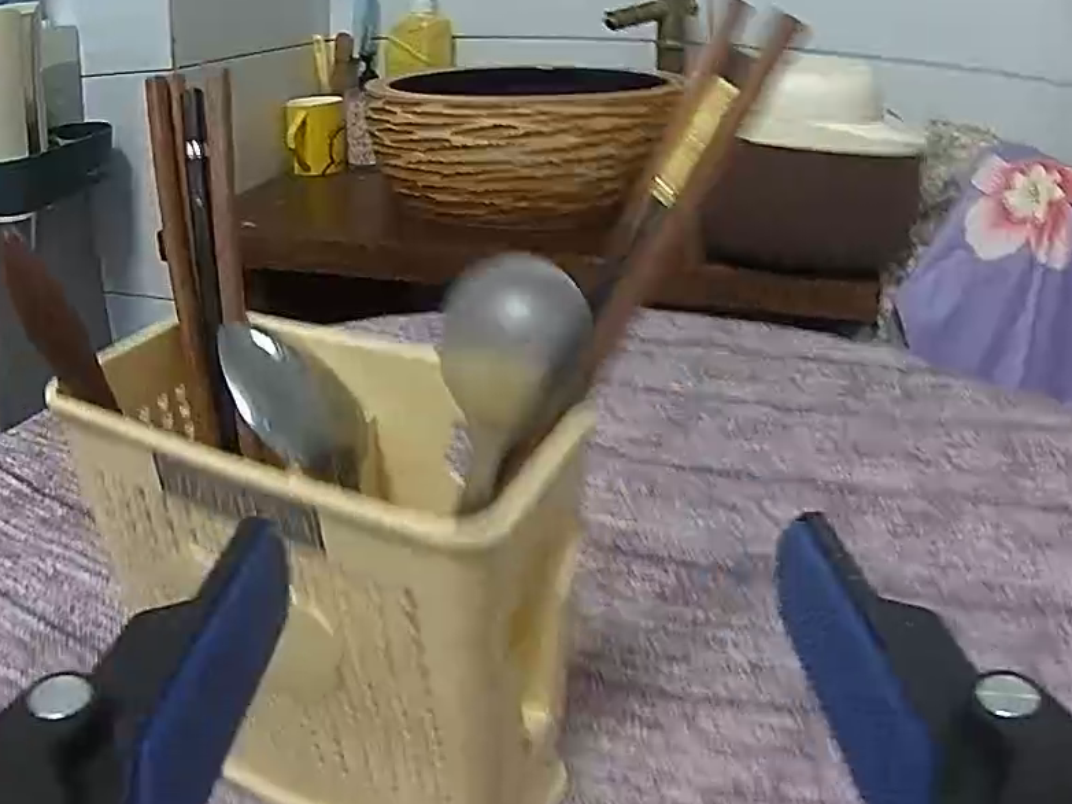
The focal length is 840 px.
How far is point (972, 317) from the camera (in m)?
0.691
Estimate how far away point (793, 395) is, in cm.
52.3
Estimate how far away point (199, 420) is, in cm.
25.4
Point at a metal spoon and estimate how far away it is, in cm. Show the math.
Pixel: (518, 321)
Edges: (440, 345), (539, 407)
Apparent size = sqrt((539 - 440)^2 + (407 - 345)^2) = 117 px
True size: about 2.9 cm
Depth = focal length * true size / apparent size = 840 * 2.9 / 117 = 20.8 cm
